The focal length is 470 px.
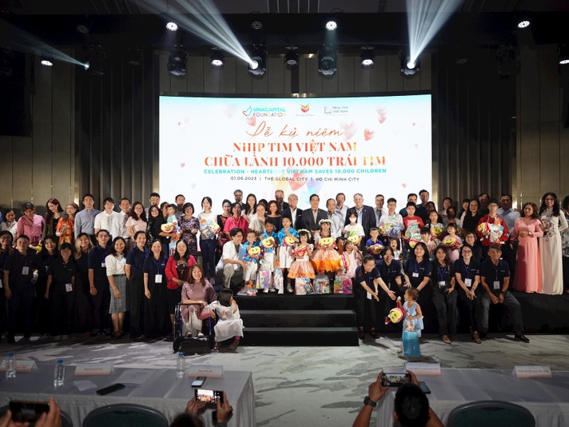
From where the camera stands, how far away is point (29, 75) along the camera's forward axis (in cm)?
916

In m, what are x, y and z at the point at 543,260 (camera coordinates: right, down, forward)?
(3.63, 0.66, 6.54)

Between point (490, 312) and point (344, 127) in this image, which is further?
point (344, 127)

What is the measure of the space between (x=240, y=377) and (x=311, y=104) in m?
6.93

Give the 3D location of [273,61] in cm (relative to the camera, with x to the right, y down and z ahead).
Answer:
(-22, -305, 947)

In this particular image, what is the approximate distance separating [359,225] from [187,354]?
3.11 m

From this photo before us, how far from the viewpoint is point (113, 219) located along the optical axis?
7.13m

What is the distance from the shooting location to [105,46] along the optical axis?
703cm

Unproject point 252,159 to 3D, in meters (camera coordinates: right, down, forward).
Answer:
(-0.60, -1.00, 8.76)

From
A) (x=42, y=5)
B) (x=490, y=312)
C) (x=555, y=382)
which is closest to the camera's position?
(x=555, y=382)

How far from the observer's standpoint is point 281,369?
4720 mm

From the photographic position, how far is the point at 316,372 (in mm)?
4608

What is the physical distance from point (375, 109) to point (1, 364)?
24.2ft

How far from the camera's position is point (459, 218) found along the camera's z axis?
7822 millimetres

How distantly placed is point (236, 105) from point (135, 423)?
294 inches

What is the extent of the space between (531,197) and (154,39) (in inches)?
283

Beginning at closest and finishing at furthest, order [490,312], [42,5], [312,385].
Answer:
[312,385] → [490,312] → [42,5]

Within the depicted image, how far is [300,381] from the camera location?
14.1 ft

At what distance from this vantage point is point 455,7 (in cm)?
765

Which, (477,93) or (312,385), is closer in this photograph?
(312,385)

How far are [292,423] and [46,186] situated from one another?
7.85m

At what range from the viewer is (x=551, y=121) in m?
8.89
